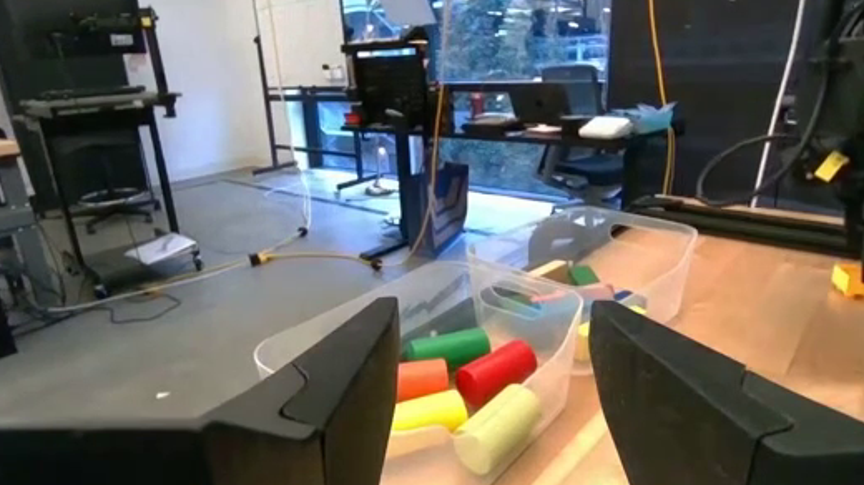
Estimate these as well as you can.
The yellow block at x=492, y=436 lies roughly 23.7 centimeters from the fingertips.
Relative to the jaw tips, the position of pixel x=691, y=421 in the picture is lower.
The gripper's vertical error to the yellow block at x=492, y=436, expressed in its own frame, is 16.8 centimeters down.
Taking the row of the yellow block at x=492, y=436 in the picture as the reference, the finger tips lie above it.
